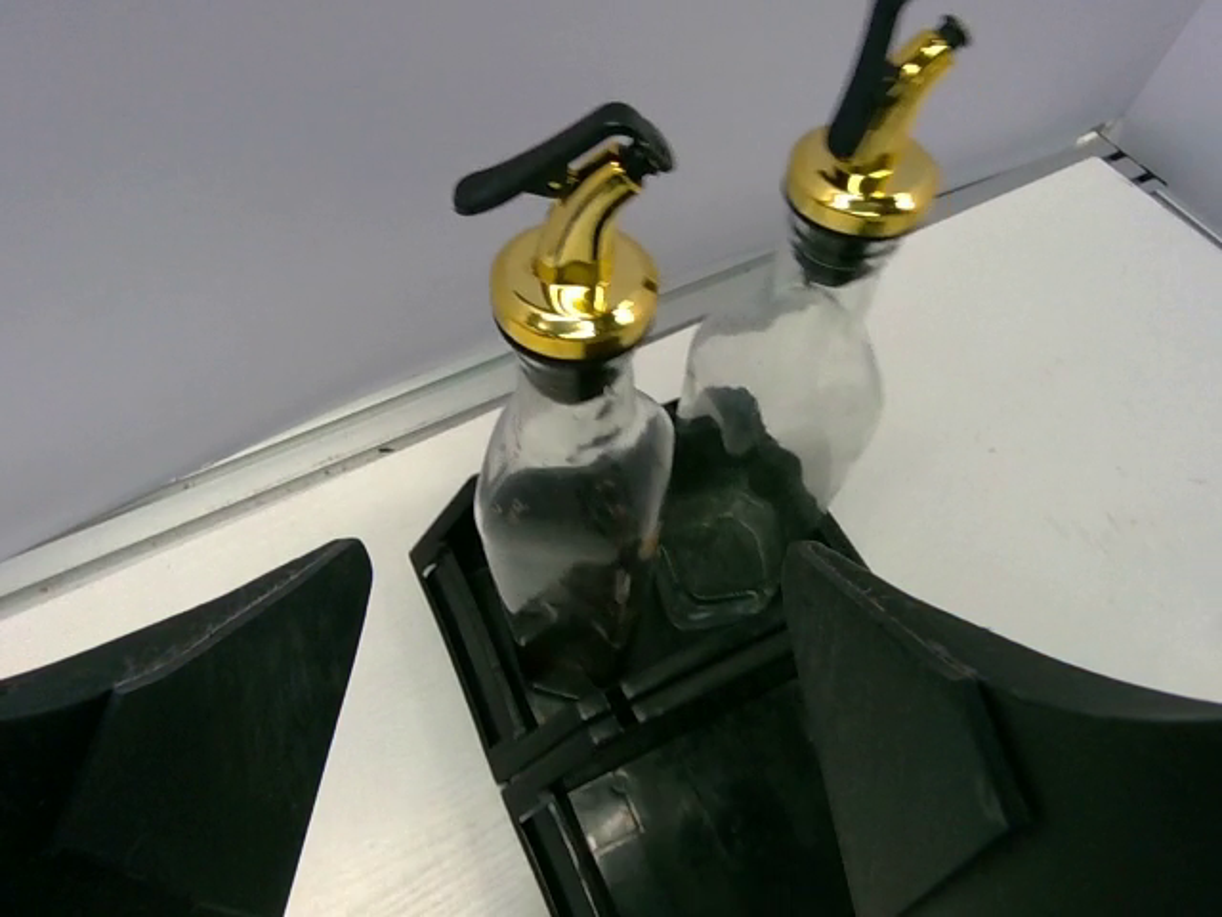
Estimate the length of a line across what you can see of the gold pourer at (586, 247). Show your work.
Actual span ≈ 4.3 cm
Endpoints: (548, 140), (624, 350)
Span in pixels = √((624 - 548)² + (350 - 140)²) = 223 px
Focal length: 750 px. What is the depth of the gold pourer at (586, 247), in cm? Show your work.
Depth = focal length · actual span / span in pixels = 750 · 4.3 / 223 = 14.5 cm
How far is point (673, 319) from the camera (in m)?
0.491
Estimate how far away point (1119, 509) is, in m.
0.424
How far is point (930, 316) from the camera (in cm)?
49.3
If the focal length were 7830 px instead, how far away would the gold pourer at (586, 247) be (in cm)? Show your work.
Depth = focal length · actual span / span in pixels = 7830 · 4.3 / 223 = 151.0 cm
